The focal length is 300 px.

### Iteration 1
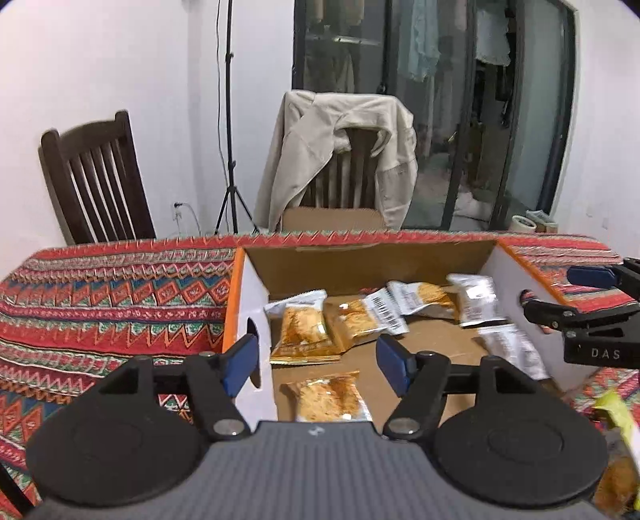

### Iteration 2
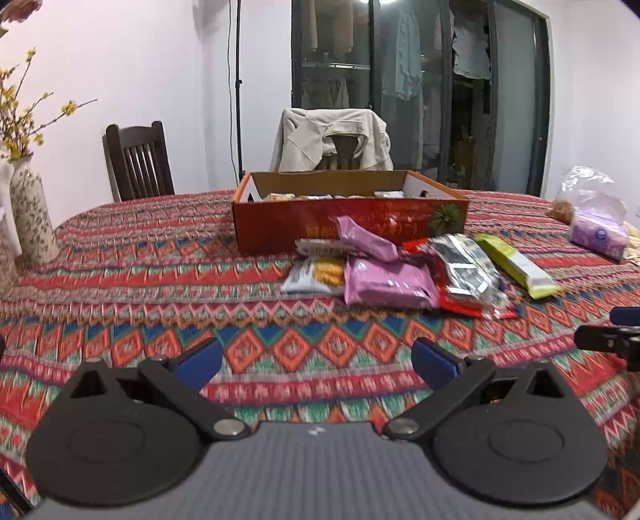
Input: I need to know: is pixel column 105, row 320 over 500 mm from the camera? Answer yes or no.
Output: no
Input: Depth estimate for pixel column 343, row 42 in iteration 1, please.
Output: I'd estimate 1475 mm.
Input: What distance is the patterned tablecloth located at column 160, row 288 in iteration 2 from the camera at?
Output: 299 mm.
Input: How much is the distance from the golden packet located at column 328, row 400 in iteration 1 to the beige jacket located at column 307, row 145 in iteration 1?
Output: 941 mm or so.
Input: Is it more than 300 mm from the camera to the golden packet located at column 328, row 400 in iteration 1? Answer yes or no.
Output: no
